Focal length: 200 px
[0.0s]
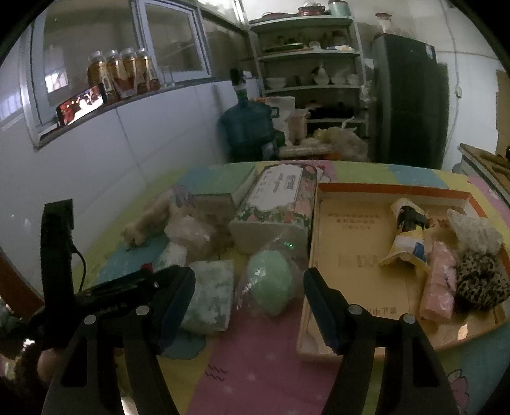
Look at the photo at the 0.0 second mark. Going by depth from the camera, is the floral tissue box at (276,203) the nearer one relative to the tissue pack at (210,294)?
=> no
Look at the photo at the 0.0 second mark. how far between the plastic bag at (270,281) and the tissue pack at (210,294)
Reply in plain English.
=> It comes to 0.060 m.
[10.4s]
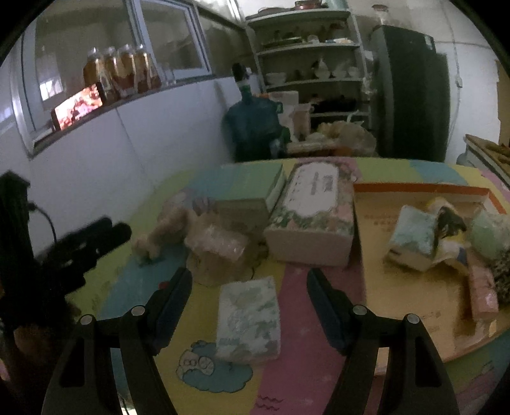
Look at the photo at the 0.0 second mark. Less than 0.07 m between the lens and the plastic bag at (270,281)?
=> no
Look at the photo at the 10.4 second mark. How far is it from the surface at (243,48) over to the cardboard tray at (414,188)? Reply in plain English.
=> It comes to 1.959 m.
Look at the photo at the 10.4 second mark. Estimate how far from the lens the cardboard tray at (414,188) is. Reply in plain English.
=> Depth: 0.200 m.
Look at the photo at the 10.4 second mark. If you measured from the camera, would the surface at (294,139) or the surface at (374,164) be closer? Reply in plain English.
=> I'd say the surface at (374,164).
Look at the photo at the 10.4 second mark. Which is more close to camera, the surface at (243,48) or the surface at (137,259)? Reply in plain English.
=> The surface at (137,259) is nearer the lens.
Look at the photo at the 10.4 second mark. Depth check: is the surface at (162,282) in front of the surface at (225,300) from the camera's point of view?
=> no
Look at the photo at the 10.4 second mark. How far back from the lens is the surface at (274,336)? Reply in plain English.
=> About 0.131 m.
